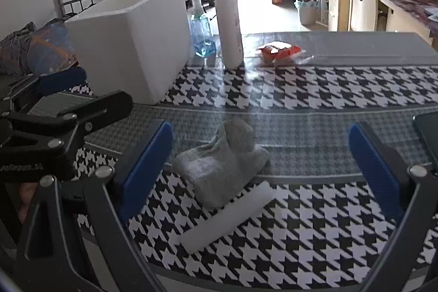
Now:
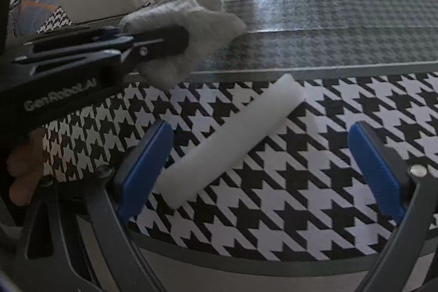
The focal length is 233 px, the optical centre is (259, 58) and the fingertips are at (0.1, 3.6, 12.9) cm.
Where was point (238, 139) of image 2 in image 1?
[232, 218]
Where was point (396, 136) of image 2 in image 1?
[332, 223]
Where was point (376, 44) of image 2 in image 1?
[332, 160]
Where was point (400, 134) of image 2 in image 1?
[335, 222]
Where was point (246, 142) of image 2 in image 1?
[237, 220]
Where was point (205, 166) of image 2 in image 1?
[211, 232]
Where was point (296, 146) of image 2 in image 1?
[266, 224]
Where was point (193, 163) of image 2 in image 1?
[203, 230]
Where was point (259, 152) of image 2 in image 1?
[244, 226]
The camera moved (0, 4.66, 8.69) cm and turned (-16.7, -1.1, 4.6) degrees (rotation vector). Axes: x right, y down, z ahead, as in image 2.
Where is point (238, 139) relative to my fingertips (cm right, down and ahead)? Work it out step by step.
In image 1: (232, 218)
Lens distortion: too large to triangulate
Estimated depth: about 12.5 cm
Right of the camera: about -1.2 cm
Down from the camera: about 4.6 cm
From the fingertips = (right, down, depth) - fingertips = (-1.2, 4.6, 12.5) - (0.1, 3.6, 12.9) = (-1.3, 1.0, -0.4) cm
Between the fingers? yes
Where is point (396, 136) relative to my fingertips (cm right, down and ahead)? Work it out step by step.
In image 1: (332, 223)
Lens distortion: significant, but it mostly cancels in the depth
Without the rotation = (332, 223) rotated by (16.7, 1.1, -4.6) degrees = (335, 132)
Parallax in x = 335 - 396 = -61 px
Pixels from centre = 335 - 259 = 76 px
Depth = (focal length * move right - pixels from centre * move ahead) / parallax = (233 * 0 - 76 * 8.69) / (-61) = (0 - 660.44) / (-61) = -660.44 / (-61) = 10.8 cm
Right of the camera: about 7.6 cm
Down from the camera: about 4.4 cm
From the fingertips = (right, down, depth) - fingertips = (7.6, 4.4, 10.8) - (0.1, 3.6, 12.9) = (7.5, 0.8, -2.1) cm
Between the fingers? no
